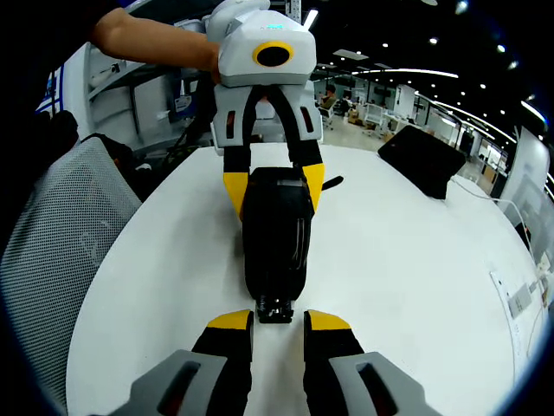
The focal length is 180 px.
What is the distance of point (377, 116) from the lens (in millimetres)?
3746

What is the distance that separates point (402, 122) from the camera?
333.8cm

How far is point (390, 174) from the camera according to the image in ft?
1.145

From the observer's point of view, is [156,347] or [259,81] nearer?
[156,347]

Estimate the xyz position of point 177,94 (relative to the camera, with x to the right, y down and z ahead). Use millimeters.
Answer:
(-1404, -1741, 1767)

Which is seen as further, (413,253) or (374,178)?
(374,178)

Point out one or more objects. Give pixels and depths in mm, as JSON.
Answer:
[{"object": "hook", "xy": [275, 308], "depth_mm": 118}]

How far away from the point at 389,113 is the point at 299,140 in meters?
5.594

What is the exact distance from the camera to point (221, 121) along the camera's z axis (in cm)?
13.4

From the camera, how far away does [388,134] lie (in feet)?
11.542

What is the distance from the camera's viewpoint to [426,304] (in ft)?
0.417

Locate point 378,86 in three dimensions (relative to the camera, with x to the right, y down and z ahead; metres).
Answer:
(3.030, -4.124, 3.850)

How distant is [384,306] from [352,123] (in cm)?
532.4

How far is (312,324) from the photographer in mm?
87

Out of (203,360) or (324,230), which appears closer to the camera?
(203,360)

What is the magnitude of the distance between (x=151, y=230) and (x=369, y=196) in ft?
1.068

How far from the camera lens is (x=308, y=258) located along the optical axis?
0.177 m

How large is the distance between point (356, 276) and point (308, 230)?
8.8 cm
